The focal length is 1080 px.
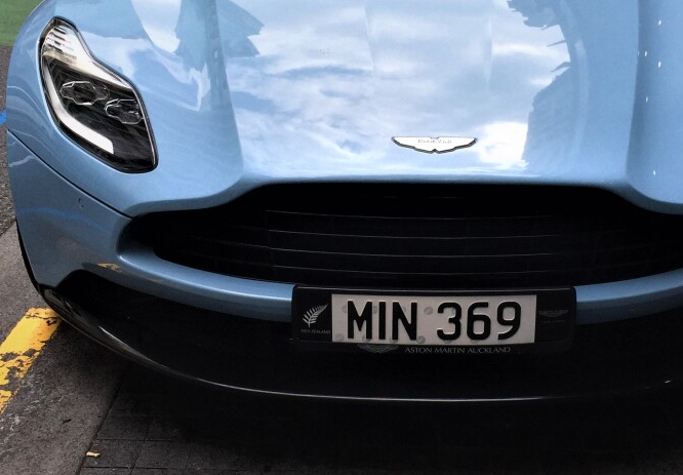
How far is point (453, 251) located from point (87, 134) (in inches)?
32.2

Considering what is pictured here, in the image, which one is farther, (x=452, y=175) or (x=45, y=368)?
(x=45, y=368)

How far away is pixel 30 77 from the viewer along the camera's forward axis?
2.48m

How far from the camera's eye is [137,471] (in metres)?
2.39

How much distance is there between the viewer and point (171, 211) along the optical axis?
2149 millimetres

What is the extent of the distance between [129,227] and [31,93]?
1.56 feet

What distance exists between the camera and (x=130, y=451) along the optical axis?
2463 millimetres

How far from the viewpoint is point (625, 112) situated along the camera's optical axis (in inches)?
86.1

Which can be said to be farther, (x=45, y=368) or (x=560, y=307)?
(x=45, y=368)

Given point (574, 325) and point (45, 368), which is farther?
point (45, 368)

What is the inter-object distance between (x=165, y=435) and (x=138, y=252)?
0.52 metres

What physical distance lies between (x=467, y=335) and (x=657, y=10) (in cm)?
101

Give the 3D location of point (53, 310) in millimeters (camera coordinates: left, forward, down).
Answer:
(656, 2505, 164)

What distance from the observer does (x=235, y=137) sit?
7.08 feet

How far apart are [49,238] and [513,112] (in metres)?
1.03

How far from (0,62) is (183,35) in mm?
3832

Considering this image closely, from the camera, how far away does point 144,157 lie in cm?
221

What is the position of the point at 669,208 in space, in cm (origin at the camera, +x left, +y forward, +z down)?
(-64, 207, -6)

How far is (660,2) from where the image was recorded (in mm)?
2593

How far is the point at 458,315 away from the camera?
2099 millimetres

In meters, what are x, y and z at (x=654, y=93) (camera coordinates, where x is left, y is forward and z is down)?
(-0.66, 2.24, -0.30)
